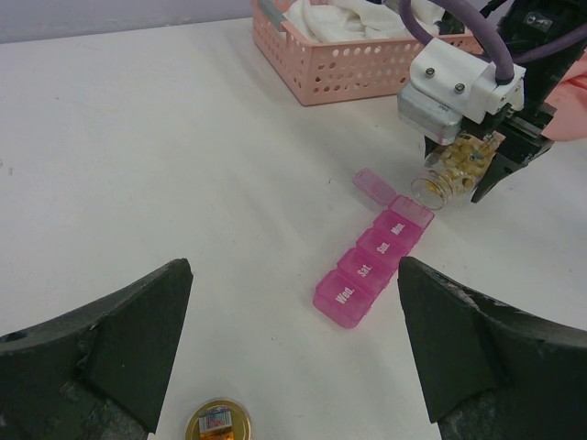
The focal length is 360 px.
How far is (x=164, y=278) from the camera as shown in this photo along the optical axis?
12.0 cm

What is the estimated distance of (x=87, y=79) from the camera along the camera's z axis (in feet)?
1.414

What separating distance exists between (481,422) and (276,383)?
17.3 cm

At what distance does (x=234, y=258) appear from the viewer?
293 mm

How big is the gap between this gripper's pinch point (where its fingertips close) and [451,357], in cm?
7.1

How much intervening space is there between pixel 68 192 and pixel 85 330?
28.9 cm

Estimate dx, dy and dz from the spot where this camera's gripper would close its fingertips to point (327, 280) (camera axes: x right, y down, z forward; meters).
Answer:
(0.024, 0.026, 0.117)

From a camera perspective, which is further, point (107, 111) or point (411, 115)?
point (107, 111)

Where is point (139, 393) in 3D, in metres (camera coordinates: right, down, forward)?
(-0.045, 0.049, 0.099)

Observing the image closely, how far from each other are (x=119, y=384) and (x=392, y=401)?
0.199 metres

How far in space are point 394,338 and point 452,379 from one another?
0.177m

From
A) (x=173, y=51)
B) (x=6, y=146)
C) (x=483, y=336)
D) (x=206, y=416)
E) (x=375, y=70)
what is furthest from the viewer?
(x=173, y=51)

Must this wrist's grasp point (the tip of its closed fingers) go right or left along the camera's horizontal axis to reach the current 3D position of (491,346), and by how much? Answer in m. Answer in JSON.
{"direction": "right", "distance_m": 0.045}

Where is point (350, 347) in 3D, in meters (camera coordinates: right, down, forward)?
(0.037, 0.093, 0.257)

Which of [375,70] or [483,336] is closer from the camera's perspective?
[483,336]

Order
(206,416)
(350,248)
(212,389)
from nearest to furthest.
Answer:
(206,416) → (212,389) → (350,248)

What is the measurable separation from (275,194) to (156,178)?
0.115 metres

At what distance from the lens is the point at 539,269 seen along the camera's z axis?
328 millimetres

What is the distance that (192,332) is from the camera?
9.80 inches

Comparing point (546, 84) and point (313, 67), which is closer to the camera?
point (546, 84)

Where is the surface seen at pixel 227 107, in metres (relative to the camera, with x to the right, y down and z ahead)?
(-0.086, -0.134, 0.429)

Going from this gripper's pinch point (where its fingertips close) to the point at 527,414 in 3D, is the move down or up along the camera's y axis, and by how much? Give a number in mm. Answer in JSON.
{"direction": "down", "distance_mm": 18}

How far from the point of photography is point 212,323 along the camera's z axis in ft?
0.838

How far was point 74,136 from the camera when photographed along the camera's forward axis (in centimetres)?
36.3

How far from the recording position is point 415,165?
406 millimetres

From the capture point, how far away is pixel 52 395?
0.065 m

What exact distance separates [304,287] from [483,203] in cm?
22.5
